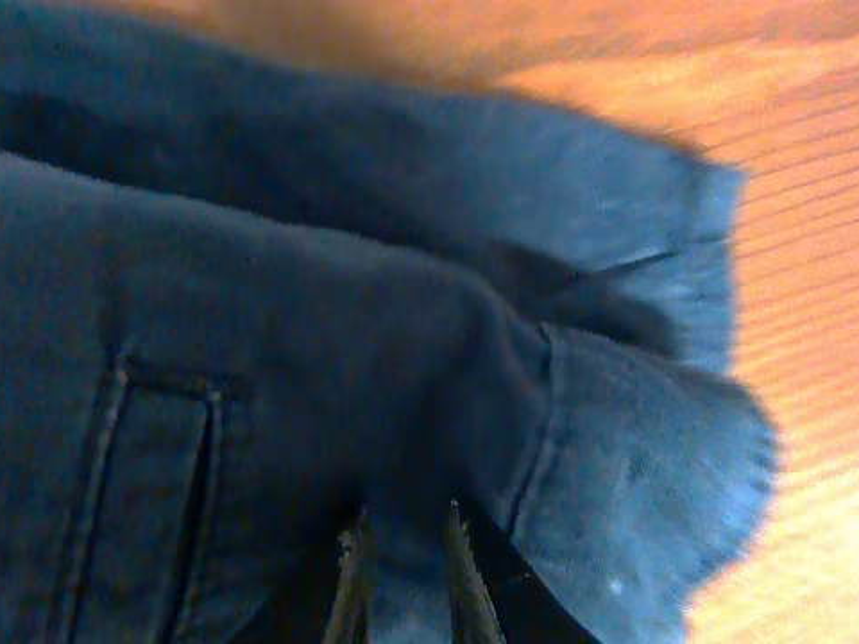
How much do the fingers need to go left or right to get in line with the navy fabric seen at column 224, row 276, in centimeters? Roughly is fine. Leave out the unit. Count right as positive.
Answer:
-3
To aim the TCP right at the navy fabric seen at column 224, row 276, is that up or down in the image?
Answer:
up
Give the along-axis distance from the fingertip plane to the navy fabric seen at column 224, row 276. In centimeters, please. Roughly is fine. Leave out the unit.
Answer:
3
